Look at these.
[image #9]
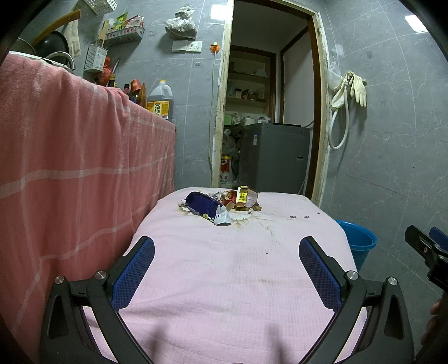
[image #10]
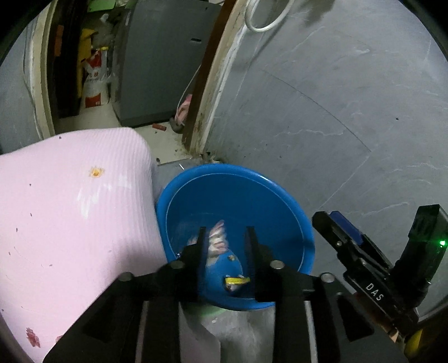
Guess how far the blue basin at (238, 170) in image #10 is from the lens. 12.8 inches
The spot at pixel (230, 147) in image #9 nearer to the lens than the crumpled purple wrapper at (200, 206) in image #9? No
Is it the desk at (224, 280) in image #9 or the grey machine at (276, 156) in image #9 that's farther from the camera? The grey machine
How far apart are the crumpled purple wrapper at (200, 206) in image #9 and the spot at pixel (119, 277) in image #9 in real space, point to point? 12.0 inches
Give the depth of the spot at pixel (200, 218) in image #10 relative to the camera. 15.4 inches
